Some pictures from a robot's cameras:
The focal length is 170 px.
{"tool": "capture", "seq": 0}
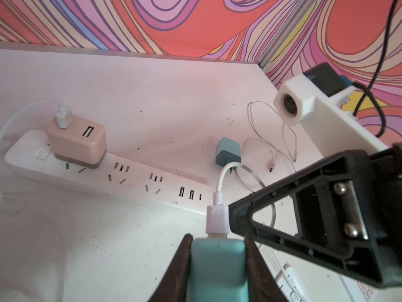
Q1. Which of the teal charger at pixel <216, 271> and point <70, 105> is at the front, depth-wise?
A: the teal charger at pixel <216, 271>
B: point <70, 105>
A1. A

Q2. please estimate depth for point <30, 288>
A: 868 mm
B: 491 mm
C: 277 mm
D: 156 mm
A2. D

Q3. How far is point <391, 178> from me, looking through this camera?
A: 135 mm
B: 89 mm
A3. B

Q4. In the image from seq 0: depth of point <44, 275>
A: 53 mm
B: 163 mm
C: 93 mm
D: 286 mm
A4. B

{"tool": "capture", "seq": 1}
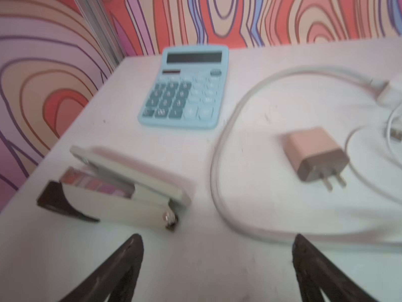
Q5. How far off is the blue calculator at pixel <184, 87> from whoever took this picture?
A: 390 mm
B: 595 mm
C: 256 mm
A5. C

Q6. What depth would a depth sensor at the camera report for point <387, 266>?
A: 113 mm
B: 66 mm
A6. A

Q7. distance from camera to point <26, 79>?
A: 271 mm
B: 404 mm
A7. A

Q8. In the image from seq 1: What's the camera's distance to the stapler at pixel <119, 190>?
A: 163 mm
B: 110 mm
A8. A

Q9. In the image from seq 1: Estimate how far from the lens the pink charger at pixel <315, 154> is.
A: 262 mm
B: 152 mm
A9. B

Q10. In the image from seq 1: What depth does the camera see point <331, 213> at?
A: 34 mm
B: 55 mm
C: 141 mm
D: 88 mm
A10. C

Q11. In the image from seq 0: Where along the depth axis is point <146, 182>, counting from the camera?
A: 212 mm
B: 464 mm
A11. A

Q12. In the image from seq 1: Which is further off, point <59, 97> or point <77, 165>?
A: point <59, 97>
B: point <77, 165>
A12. A

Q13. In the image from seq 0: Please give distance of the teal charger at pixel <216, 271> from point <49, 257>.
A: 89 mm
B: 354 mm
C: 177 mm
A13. C

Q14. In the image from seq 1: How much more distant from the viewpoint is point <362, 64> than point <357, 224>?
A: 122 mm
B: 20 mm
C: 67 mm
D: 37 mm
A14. A

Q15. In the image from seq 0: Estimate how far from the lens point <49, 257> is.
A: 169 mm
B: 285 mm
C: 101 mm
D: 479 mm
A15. A

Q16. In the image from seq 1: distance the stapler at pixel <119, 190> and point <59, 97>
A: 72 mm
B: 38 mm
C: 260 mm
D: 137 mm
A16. C

